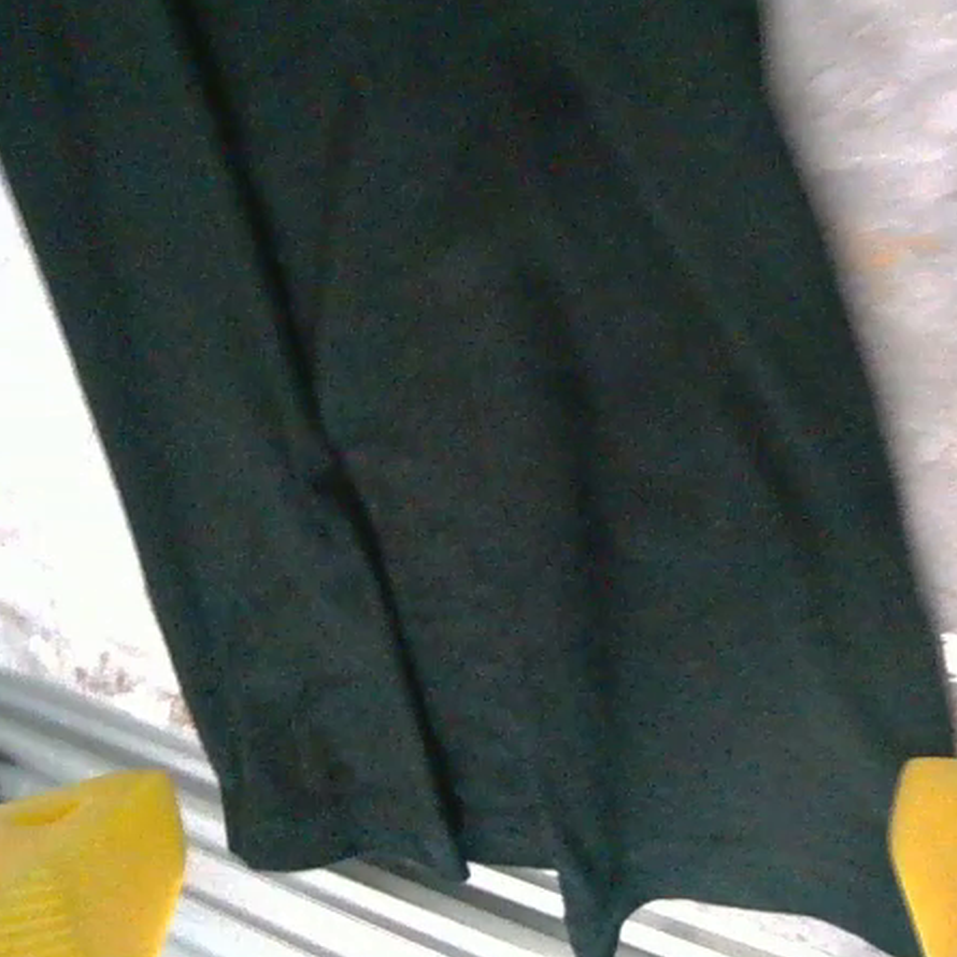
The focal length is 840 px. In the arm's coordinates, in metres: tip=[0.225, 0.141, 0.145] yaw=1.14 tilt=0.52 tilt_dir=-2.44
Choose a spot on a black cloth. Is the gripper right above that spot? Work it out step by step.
Black cloth: at (437, 272)
Going straight down, the gripper lands at: (774, 523)
Error right in the picture ≈ -0.090 m
Error up in the picture ≈ 0.062 m
Picture right, in the arm's axes = (cos(yaw), sin(yaw)) = (cos(1.14), sin(1.14)) = (0.418, 0.909)
Picture up, in the arm's axes = (-sin(yaw), cos(yaw)) = (-0.909, 0.418)
Move = error right × picture right + error up × picture up = -0.090 × (0.418, 0.909) + 0.062 × (-0.909, 0.418) = (-0.094, -0.056) m
Goal = tip + move = (0.225, 0.141) + (-0.094, -0.056) = (0.131, 0.085) m
Length of the move = √((-0.094)² + (-0.056)²) = 0.109 m
Lined up (within 0.02 m)? 0.109 ≥ 0.02, so no
